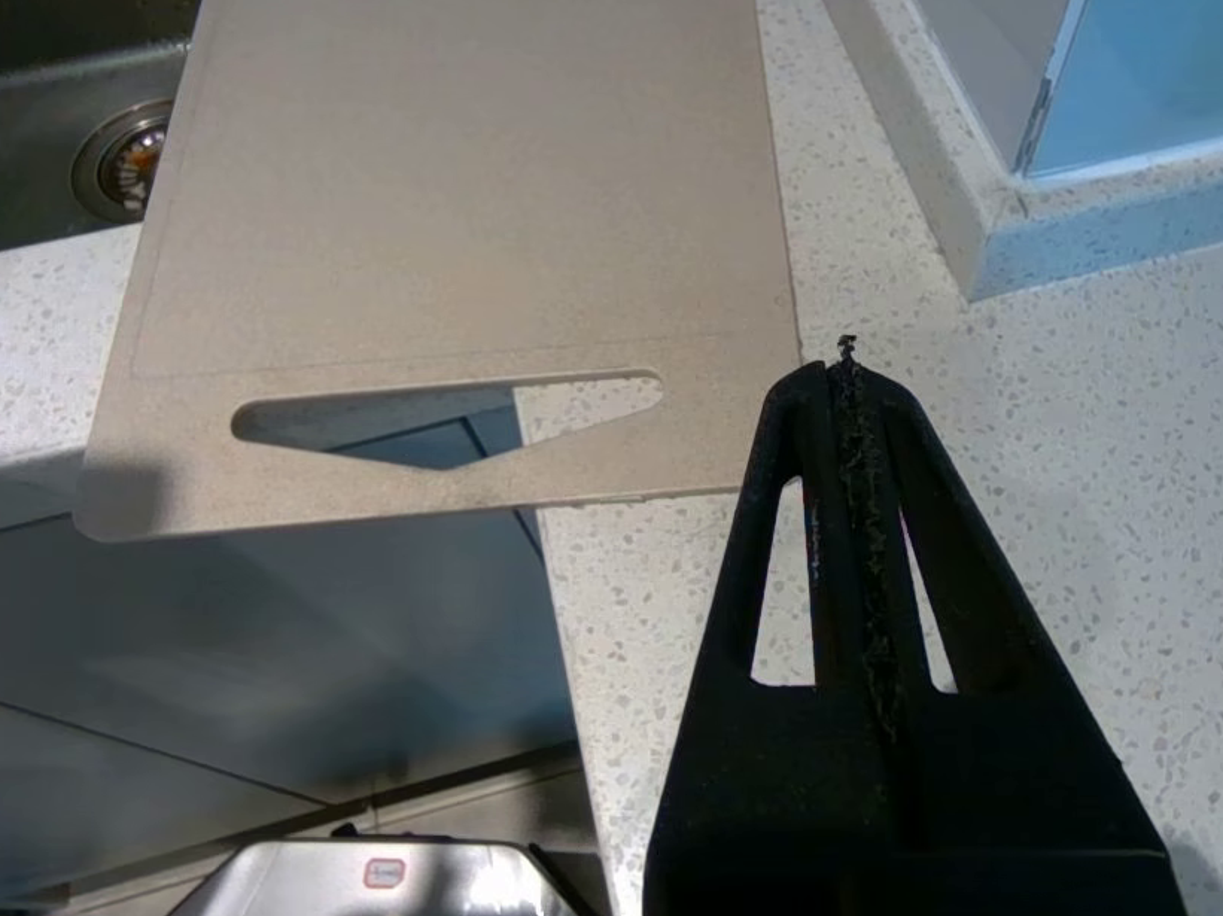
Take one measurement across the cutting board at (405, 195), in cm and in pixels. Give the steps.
Physical span ≈ 24.5 cm
Edge pixels: (147, 217), (775, 166)
Span in the image = √((775 − 147)² + (217 − 166)²) = 630 px
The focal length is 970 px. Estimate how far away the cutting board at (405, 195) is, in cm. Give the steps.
Distance = focal length × physical span ÷ span in the image = 970 × 24.5 ÷ 630 = 37.7 cm
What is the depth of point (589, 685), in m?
0.294
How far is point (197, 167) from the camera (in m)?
0.385
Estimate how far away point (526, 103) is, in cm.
39.3
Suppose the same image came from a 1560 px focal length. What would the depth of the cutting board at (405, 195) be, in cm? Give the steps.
Distance = focal length × physical span ÷ span in the image = 1560 × 24.5 ÷ 630 = 60.7 cm
